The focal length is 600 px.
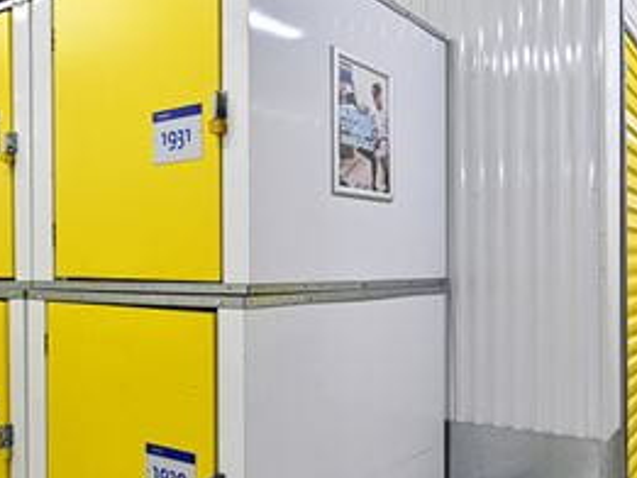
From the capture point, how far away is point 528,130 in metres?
2.65

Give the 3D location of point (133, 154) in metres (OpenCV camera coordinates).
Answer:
(-0.63, -0.30, 2.32)

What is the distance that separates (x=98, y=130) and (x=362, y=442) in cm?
157

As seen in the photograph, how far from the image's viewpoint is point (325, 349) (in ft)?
7.30

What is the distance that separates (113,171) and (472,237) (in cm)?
156

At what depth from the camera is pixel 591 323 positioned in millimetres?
2432

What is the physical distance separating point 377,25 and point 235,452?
1.72m

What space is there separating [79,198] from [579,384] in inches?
86.3

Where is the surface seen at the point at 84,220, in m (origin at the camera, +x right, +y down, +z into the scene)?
(-0.86, -0.07, 2.51)

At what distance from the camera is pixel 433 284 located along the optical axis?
280 centimetres

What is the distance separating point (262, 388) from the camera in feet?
6.52

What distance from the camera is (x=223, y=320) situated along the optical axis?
6.54 ft

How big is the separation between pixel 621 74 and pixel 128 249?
7.42 feet

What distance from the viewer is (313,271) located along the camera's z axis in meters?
2.19

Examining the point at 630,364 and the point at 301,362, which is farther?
the point at 630,364

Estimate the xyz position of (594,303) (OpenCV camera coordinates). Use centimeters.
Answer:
(121, 28, 242)

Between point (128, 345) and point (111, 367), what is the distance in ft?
0.45

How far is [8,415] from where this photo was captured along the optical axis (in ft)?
9.19

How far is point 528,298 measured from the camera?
263cm

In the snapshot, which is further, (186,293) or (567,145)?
(567,145)
